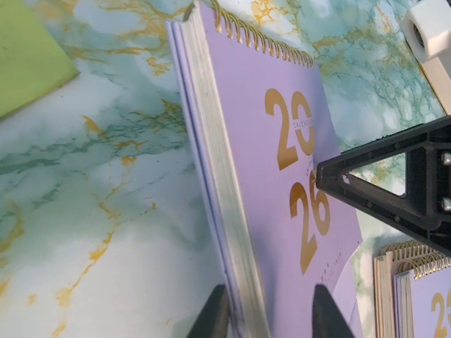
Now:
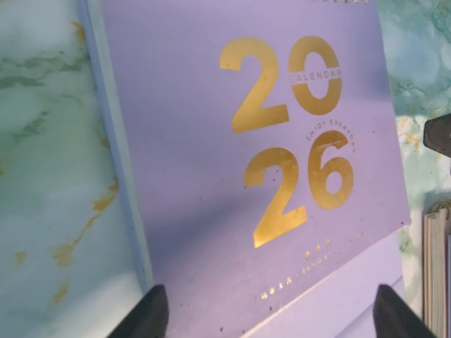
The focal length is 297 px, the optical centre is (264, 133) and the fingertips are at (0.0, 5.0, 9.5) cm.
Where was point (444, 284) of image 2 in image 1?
[392, 321]
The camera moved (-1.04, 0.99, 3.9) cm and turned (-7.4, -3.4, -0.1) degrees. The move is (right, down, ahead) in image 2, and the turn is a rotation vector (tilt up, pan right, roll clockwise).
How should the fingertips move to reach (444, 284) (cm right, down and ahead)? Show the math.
Same point in image 1: (392, 321)
Lens distortion: small
With the camera's turn undone = (392, 321) rotated by (7.4, 3.4, 0.1) degrees = (403, 275)
Shift in x = 403 - 444 = -41 px
Pixels from centre = 403 - 264 = 139 px
Depth = (focal length * move right - pixels from centre * move ahead) / shift = (297 * (-1.04) - 139 * 3.9) / (-41) = (-308.88 - 542.1) / (-41) = -850.98 / (-41) = 20.8 cm
Right of the camera ≈ 12.6 cm
Down from the camera ≈ 10.0 cm
From the fingertips = (right, down, depth) - fingertips = (12.6, 10.0, 20.8) - (0.0, 5.0, 9.5) = (12.6, 5.0, 11.3) cm
Is that point where the fingertips would close? no
